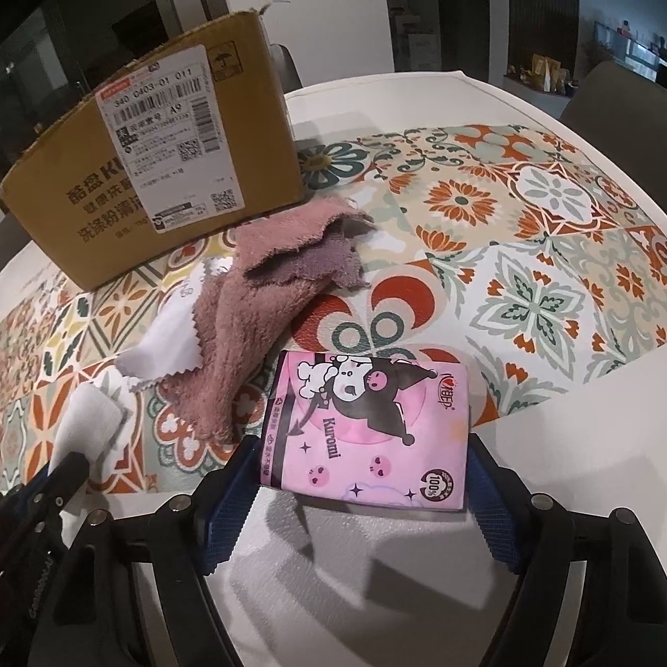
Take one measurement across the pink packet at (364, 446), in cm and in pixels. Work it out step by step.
Real size ≈ 5.1 cm
Edge pixels: (360, 503), (371, 357)
Size in pixels = √((371 - 360)² + (503 - 357)²) = 146 px
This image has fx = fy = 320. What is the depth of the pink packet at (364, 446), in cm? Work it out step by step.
Depth = focal length × real size / size in pixels = 320 × 5.1 / 146 = 11.2 cm
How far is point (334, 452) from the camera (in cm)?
10.2
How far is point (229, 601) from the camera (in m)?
0.10
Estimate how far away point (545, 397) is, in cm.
12.9
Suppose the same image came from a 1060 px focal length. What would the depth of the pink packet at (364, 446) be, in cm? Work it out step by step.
Depth = focal length × real size / size in pixels = 1060 × 5.1 / 146 = 37.0 cm
